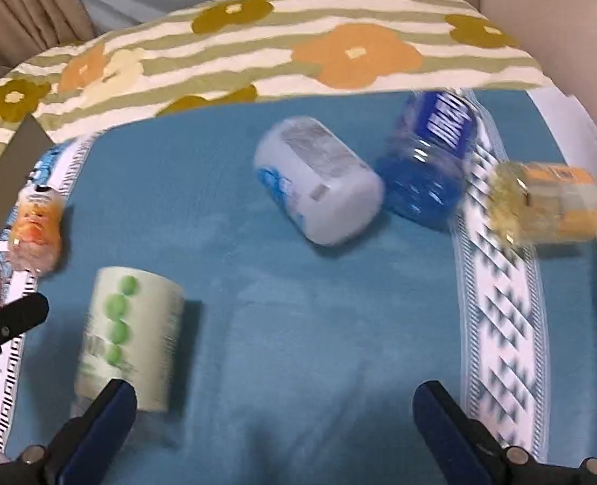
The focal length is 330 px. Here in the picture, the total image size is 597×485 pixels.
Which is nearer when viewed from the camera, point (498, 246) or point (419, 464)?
point (419, 464)

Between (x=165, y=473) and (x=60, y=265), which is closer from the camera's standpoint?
(x=165, y=473)

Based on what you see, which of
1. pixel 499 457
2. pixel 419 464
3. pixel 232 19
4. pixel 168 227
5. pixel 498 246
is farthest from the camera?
pixel 232 19

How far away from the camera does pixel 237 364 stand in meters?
0.208

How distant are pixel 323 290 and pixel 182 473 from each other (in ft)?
0.534

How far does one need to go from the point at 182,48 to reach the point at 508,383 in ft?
3.314

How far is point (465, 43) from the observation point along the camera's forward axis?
2.071 ft

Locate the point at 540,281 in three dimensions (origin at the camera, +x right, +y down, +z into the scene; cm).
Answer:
(18.4, 2.1, 20.0)

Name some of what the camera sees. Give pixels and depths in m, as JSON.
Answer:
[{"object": "green cup", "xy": [133, 337], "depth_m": 0.167}, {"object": "yellow cup", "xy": [545, 205], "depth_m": 0.171}, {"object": "dark blue cup", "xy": [429, 154], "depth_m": 0.193}]

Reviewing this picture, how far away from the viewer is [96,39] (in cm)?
97.7

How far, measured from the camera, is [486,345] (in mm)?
188

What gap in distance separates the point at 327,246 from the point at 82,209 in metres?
0.269

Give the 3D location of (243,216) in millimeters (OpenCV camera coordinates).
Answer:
(-44, -22, 263)

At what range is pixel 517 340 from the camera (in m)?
0.185

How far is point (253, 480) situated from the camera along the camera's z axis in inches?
6.61

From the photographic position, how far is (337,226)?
21.0 centimetres

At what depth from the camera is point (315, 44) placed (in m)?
0.692

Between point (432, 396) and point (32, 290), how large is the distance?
37.8 centimetres
